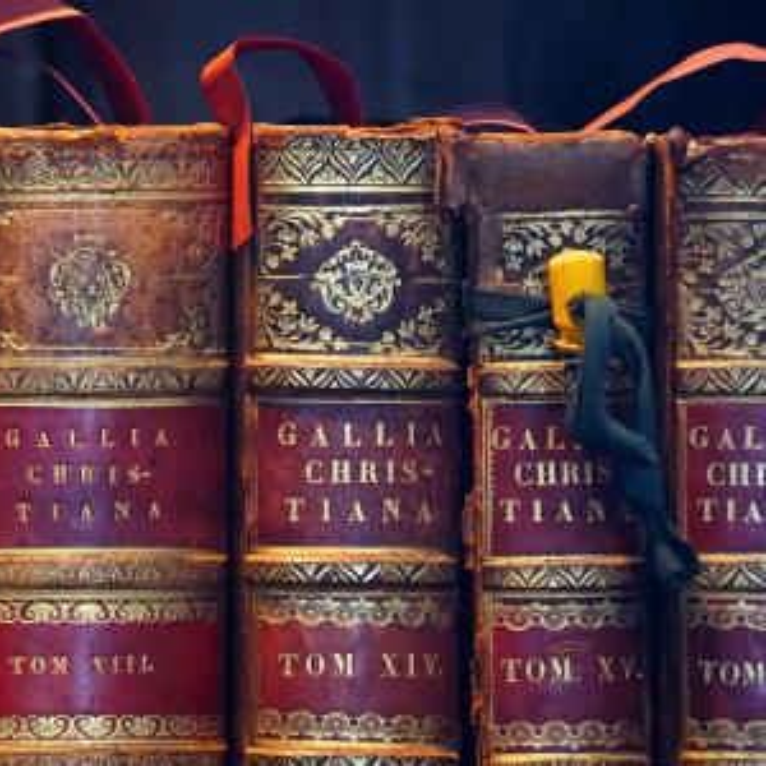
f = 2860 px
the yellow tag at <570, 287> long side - 2.8 centimeters
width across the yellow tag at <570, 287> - 1.5 centimeters
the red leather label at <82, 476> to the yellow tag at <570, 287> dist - 14.4 centimeters
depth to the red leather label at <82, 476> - 79.7 centimeters
